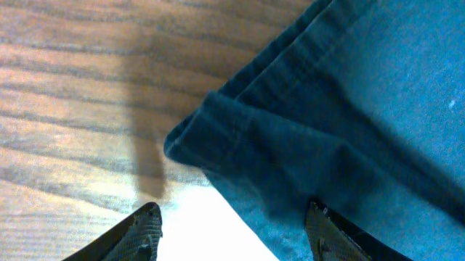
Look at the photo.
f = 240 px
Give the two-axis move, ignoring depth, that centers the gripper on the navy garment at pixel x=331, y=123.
right: 42 millimetres and up: 31 millimetres
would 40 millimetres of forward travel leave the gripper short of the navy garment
nope
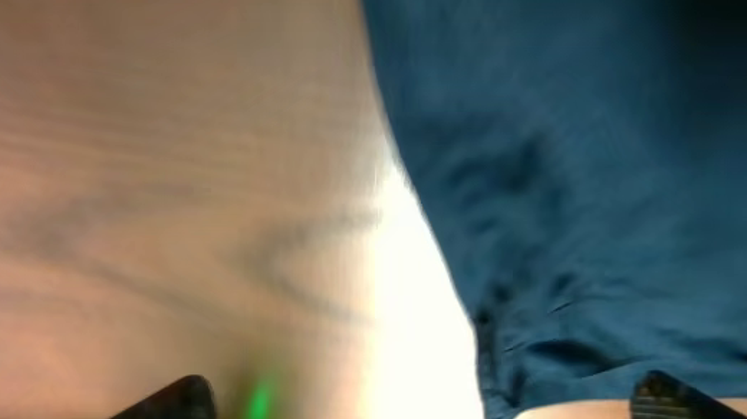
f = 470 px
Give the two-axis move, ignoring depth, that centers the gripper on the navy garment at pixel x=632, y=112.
right: 67 millimetres and up: 41 millimetres
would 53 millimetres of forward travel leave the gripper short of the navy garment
yep
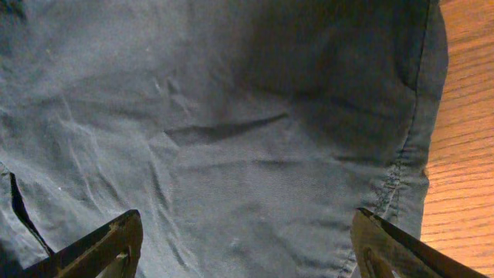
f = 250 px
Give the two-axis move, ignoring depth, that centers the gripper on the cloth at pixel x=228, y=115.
left: 10 millimetres and up: 22 millimetres
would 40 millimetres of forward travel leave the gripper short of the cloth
yep
